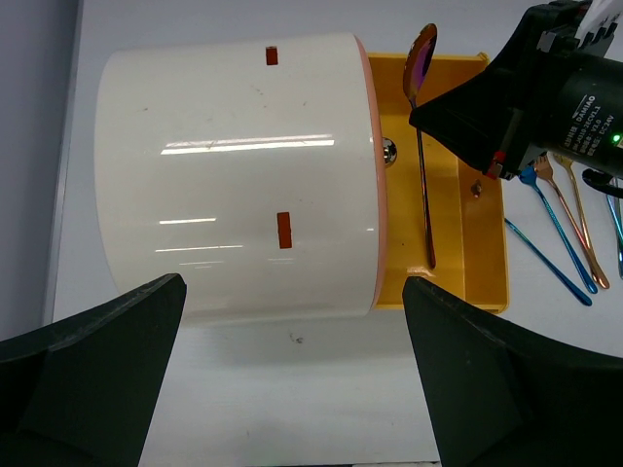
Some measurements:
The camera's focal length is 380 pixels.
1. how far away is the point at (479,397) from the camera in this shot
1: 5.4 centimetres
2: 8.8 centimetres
2
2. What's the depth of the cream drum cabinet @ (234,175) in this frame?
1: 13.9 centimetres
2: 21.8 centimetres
2
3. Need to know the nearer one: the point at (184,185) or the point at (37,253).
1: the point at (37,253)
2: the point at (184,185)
2
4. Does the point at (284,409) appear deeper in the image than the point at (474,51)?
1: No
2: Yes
1
